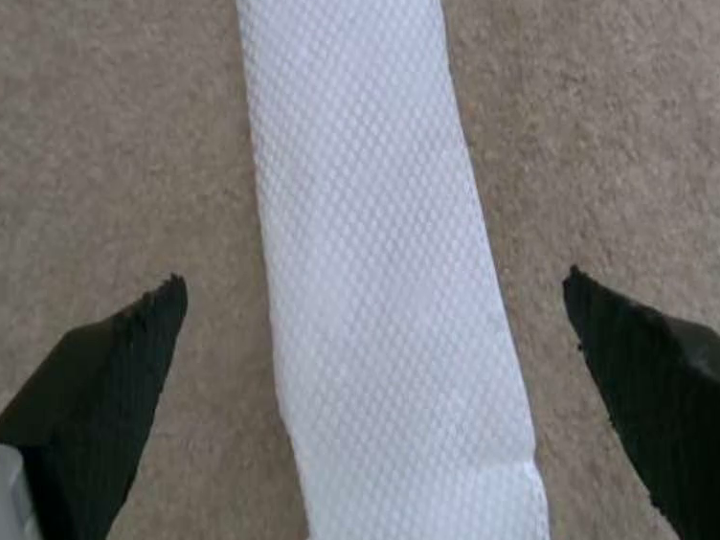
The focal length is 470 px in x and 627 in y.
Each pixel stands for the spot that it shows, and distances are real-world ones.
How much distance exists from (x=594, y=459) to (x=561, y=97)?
13.1cm

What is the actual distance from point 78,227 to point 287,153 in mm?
91

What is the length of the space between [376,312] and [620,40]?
0.532 feet

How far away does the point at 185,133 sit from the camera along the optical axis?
8.08 inches

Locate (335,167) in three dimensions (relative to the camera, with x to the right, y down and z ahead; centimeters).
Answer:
(-1.1, -3.3, 20.2)

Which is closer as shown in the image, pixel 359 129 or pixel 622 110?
pixel 359 129

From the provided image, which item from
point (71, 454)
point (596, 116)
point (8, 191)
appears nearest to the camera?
point (71, 454)

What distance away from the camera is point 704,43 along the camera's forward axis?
24.4 centimetres

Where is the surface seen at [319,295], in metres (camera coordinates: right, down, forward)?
(-0.017, 0.008, 0.196)

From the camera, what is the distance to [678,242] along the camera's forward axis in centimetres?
23.7

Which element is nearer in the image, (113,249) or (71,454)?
(71,454)

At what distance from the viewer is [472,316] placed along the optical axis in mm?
204

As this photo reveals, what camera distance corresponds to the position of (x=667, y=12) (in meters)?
0.24

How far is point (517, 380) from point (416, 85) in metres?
0.11

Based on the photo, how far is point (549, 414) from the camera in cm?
21.9

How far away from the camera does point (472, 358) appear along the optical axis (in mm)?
201

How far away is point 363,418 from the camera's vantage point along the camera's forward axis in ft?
0.63

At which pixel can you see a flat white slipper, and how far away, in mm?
(387,264), 200 mm
